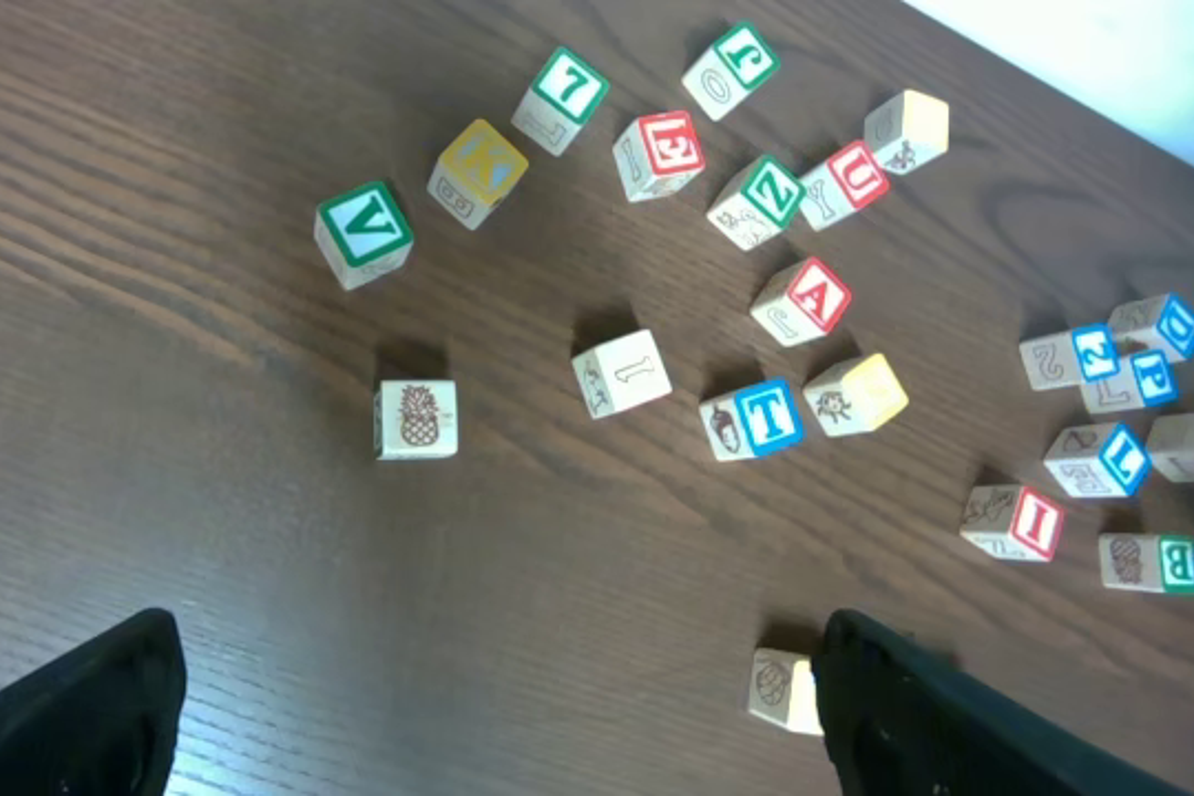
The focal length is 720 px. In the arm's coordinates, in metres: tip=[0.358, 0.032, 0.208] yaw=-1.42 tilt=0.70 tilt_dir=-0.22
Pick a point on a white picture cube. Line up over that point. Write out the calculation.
White picture cube: at (624, 379)
Spot straight below the gripper: (338, 571)
Offset right in the image ≈ 0.116 m
Offset up in the image ≈ 0.084 m
Image right, in the arm's axes = (cos(yaw), sin(yaw)) = (cos(-1.42), sin(-1.42)) = (0.150, -0.989)
Image up, in the arm's axes = (-sin(yaw), cos(yaw)) = (0.989, 0.150)
Move = offset right * image right + offset up * image up = 0.116 * (0.150, -0.989) + 0.084 * (0.989, 0.150) = (0.100, -0.102) m
Target = tip + move = (0.358, 0.032) + (0.100, -0.102) = (0.458, -0.070) m
Length of the move = sqrt(0.100^2 + (-0.102)^2) = 0.143 m
Lined up already (within 0.02 m)? 0.143 >= 0.02, so no
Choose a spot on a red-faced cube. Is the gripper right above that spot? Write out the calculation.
Red-faced cube: at (657, 151)
Spot straight below the gripper: (338, 571)
Offset right in the image ≈ 0.135 m
Offset up in the image ≈ 0.194 m
Image right, in the arm's axes = (cos(yaw), sin(yaw)) = (cos(-1.42), sin(-1.42)) = (0.150, -0.989)
Image up, in the arm's axes = (-sin(yaw), cos(yaw)) = (0.989, 0.150)
Move = offset right * image right + offset up * image up = 0.135 * (0.150, -0.989) + 0.194 * (0.989, 0.150) = (0.212, -0.104) m
Target = tip + move = (0.358, 0.032) + (0.212, -0.104) = (0.570, -0.072) m
Length of the move = sqrt(0.212^2 + (-0.104)^2) = 0.236 m
Lined up (within 0.02 m)? 0.236 >= 0.02, so no
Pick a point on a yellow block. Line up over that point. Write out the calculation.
Yellow block: at (480, 158)
Spot straight below the gripper: (338, 571)
Offset right in the image ≈ 0.049 m
Offset up in the image ≈ 0.176 m
Image right, in the arm's axes = (cos(yaw), sin(yaw)) = (cos(-1.42), sin(-1.42)) = (0.150, -0.989)
Image up, in the arm's axes = (-sin(yaw), cos(yaw)) = (0.989, 0.150)
Move = offset right * image right + offset up * image up = 0.049 * (0.150, -0.989) + 0.176 * (0.989, 0.150) = (0.181, -0.022) m
Target = tip + move = (0.358, 0.032) + (0.181, -0.022) = (0.539, 0.010) m
Length of the move = sqrt(0.181^2 + (-0.022)^2) = 0.182 m
Lined up already (within 0.02 m)? 0.182 >= 0.02, so no
